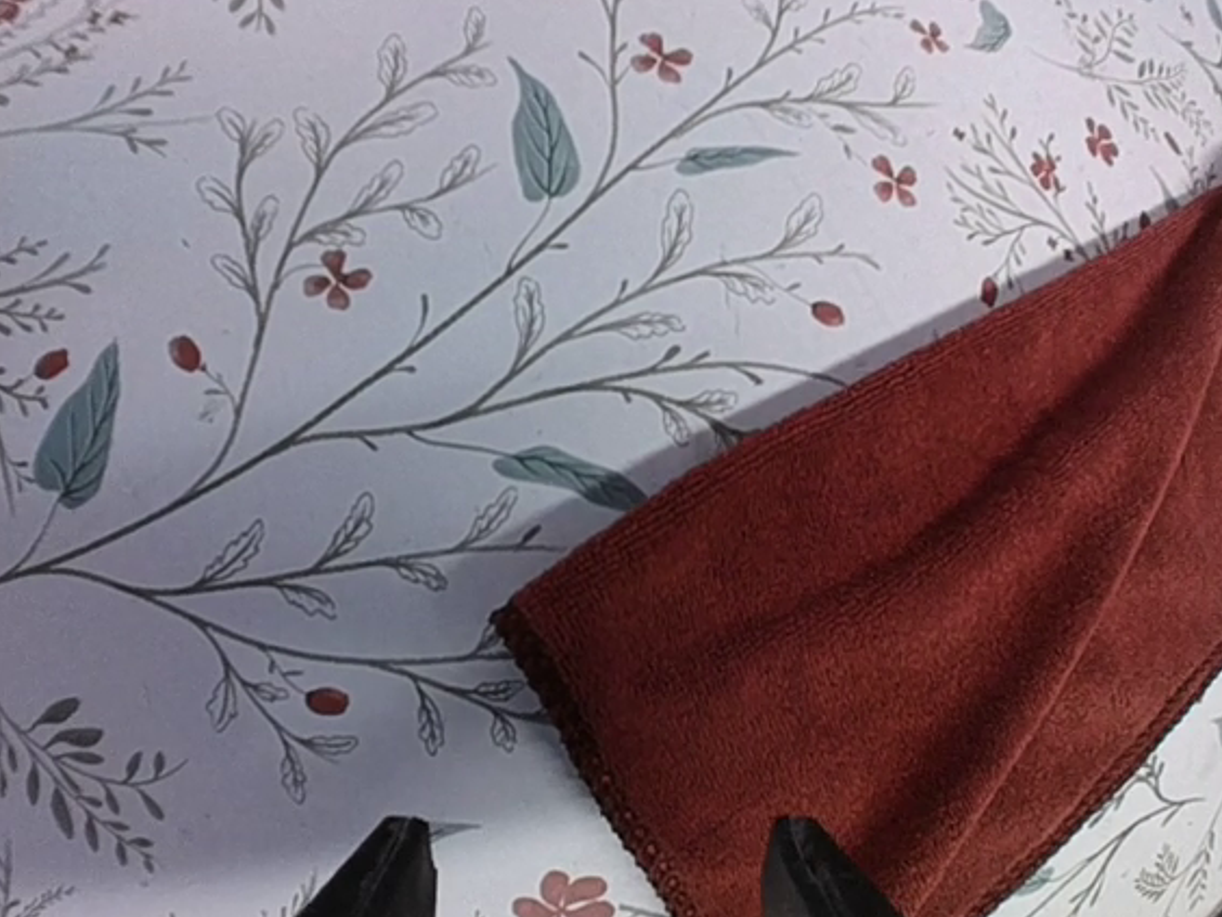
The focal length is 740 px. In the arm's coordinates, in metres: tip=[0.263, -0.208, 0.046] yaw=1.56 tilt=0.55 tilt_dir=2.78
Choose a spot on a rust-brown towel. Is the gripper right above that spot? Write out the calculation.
Rust-brown towel: at (915, 621)
Going straight down, the gripper lands at: (555, 762)
Offset right in the picture ≈ 0.074 m
Offset up in the picture ≈ 0.026 m
Picture right, in the arm's axes = (cos(yaw), sin(yaw)) = (cos(1.56), sin(1.56)) = (0.011, 1.000)
Picture up, in the arm's axes = (-sin(yaw), cos(yaw)) = (-1.000, 0.011)
Move = offset right × picture right + offset up × picture up = 0.074 × (0.011, 1.000) + 0.026 × (-1.000, 0.011) = (-0.025, 0.074) m
Goal = tip + move = (0.263, -0.208) + (-0.025, 0.074) = (0.238, -0.134) m
Length of the move = √((-0.025)² + 0.074²) = 0.078 m
Lined up (within 0.02 m)? 0.078 ≥ 0.02, so no
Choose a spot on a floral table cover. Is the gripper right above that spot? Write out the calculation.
Floral table cover: at (336, 285)
Going straight down, the gripper lands at: (555, 762)
Offset right in the picture ≈ -0.042 m
Offset up in the picture ≈ 0.092 m
Picture right, in the arm's axes = (cos(yaw), sin(yaw)) = (cos(1.56), sin(1.56)) = (0.011, 1.000)
Picture up, in the arm's axes = (-sin(yaw), cos(yaw)) = (-1.000, 0.011)
Move = offset right × picture right + offset up × picture up = -0.042 × (0.011, 1.000) + 0.092 × (-1.000, 0.011) = (-0.092, -0.041) m
Goal = tip + move = (0.263, -0.208) + (-0.092, -0.041) = (0.171, -0.249) m
Length of the move = √((-0.092)² + (-0.041)²) = 0.101 m
Lined up (within 0.02 m)? 0.101 ≥ 0.02, so no
